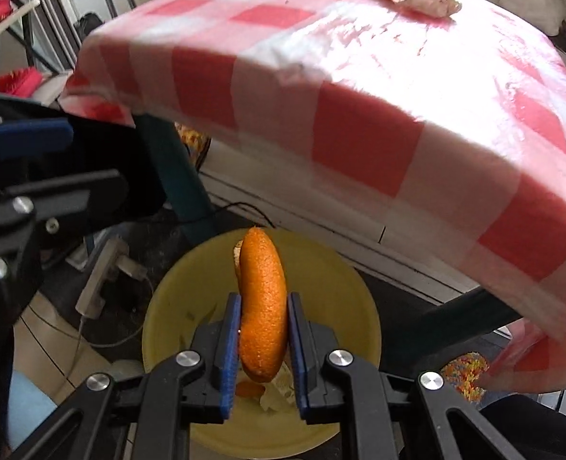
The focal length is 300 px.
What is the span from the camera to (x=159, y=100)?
0.203 metres

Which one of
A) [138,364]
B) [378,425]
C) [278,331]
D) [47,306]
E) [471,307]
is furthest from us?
[47,306]

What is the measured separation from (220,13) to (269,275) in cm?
21.9

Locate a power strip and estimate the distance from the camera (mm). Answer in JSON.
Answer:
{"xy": [98, 279], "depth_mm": 463}

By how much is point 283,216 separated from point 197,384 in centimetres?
52.9

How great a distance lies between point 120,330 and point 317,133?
1.680 feet

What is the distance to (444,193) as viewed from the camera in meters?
0.134

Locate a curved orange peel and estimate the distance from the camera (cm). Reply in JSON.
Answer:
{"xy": [263, 308], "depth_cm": 10.8}

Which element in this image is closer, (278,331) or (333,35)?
(278,331)

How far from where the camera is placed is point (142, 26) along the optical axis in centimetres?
19.1

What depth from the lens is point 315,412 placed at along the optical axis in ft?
0.216

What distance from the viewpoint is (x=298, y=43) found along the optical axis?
0.158 m

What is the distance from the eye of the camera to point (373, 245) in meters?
0.563

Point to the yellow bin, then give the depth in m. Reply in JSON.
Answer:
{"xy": [355, 317], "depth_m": 0.267}

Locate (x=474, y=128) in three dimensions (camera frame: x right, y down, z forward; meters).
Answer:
(0.098, -0.051, 0.120)

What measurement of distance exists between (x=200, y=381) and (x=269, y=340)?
0.112 ft

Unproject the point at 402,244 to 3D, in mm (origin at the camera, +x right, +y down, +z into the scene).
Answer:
(241, 30, 562)

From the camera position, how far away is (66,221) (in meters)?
0.078

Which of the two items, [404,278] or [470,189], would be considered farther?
[404,278]

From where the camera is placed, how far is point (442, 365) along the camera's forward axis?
0.423 metres
